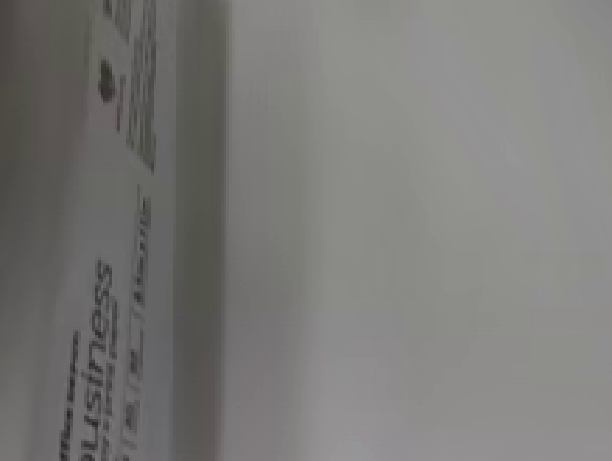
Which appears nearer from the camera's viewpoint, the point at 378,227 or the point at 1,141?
the point at 1,141

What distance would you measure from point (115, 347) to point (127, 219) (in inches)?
1.15

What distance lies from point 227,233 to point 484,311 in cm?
6.7

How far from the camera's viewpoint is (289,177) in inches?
8.72

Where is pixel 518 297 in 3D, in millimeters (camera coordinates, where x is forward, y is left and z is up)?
(198, -49, -15)

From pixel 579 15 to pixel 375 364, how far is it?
0.106 m

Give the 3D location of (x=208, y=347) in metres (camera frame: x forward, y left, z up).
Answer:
(0.207, 0.024, -0.029)

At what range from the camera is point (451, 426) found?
18.9 centimetres

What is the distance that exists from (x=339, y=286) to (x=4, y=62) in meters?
0.093

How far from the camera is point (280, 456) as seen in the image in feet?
0.634

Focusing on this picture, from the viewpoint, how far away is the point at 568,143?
21.1 cm

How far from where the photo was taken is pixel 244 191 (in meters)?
0.222

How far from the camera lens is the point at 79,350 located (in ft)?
0.507

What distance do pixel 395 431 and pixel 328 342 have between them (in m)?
0.026

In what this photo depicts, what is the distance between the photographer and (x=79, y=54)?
16.7cm

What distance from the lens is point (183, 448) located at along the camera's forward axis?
0.198 meters

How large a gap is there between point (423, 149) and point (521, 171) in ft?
0.081

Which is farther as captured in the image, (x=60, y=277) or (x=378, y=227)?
(x=378, y=227)

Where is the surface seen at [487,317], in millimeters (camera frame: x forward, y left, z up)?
(198, -42, -20)

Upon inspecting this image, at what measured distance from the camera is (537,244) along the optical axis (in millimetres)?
202

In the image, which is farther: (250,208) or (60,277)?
(250,208)
